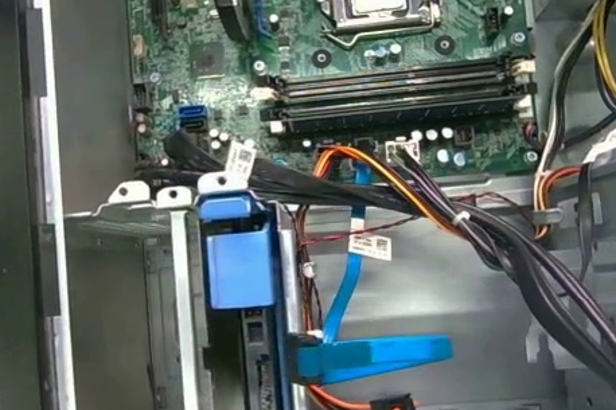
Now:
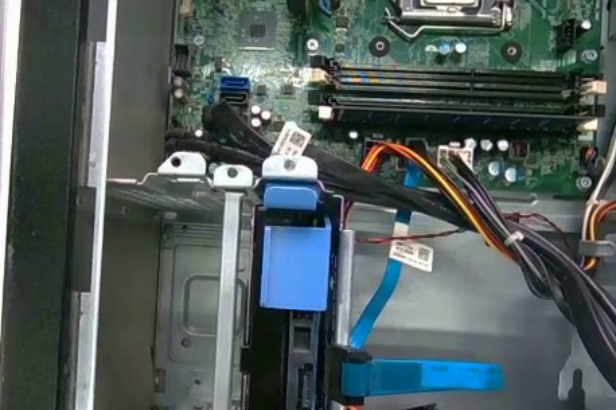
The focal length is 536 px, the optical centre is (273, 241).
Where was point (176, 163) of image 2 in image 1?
[124, 192]
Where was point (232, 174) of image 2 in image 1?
[173, 195]
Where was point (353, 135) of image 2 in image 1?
[306, 143]
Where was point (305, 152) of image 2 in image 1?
[255, 166]
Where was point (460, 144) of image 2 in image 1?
[406, 138]
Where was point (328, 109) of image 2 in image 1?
[279, 123]
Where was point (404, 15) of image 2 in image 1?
[339, 26]
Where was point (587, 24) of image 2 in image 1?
[509, 10]
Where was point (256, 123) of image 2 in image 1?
[216, 145]
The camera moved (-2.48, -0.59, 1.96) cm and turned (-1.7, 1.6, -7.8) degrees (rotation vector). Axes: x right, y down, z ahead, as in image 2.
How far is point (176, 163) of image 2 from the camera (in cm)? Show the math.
Match in image 1: (124, 192)
Lens distortion: small
Without the rotation = (124, 192) rotated by (1.7, -1.6, 7.8) degrees = (116, 154)
Parallax in x = 116 - 176 = -60 px
Pixels from centre = 116 - 273 = -157 px
Depth = (focal length · move right - pixels from centre · move ahead) / parallax = (536 · (-2.48) - (-157) · 1.96) / (-60) = (-1329.28 - (-307.72)) / (-60) = -1021.56 / (-60) = 17.0 cm
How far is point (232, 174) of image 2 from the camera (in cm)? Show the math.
Match in image 1: (173, 195)
Lens distortion: small
Without the rotation = (173, 195) rotated by (1.7, -1.6, 7.8) degrees = (165, 164)
Parallax in x = 165 - 232 = -67 px
Pixels from centre = 165 - 273 = -108 px
Depth = (focal length · move right - pixels from centre · move ahead) / parallax = (536 · (-2.48) - (-108) · 1.96) / (-67) = (-1329.28 - (-211.68)) / (-67) = -1117.6 / (-67) = 16.7 cm
